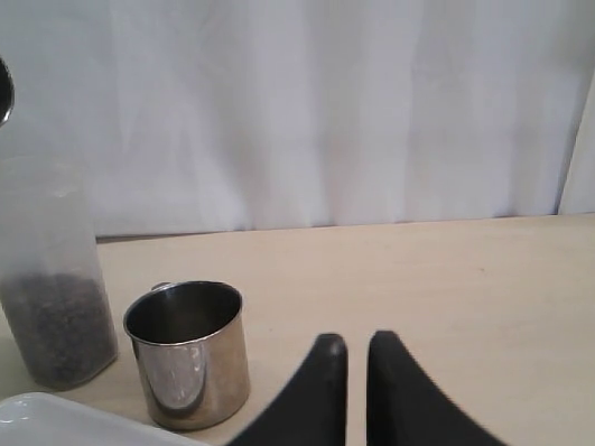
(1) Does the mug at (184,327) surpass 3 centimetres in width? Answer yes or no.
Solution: Yes.
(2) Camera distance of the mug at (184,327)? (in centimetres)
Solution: About 44.1 centimetres.
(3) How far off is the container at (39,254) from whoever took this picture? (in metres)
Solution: About 0.396 metres.
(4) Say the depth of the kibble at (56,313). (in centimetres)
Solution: About 41.9 centimetres.
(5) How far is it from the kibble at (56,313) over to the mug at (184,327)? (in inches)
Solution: About 3.7 inches.
